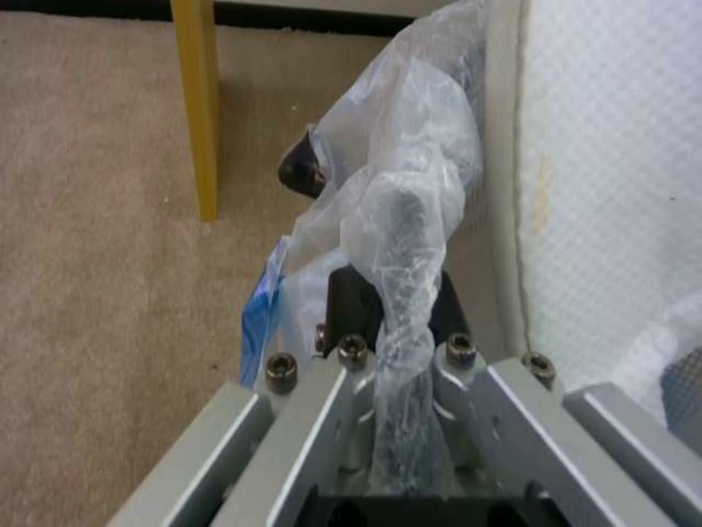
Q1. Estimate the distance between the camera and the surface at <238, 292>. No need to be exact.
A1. 0.51 meters

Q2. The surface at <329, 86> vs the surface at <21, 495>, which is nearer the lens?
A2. the surface at <21, 495>

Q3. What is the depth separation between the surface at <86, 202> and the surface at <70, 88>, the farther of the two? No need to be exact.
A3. 0.18 meters

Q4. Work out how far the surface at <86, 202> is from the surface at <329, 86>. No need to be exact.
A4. 0.56 meters

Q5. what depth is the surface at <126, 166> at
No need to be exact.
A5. 0.64 meters

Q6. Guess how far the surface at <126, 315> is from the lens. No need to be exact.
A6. 0.47 meters

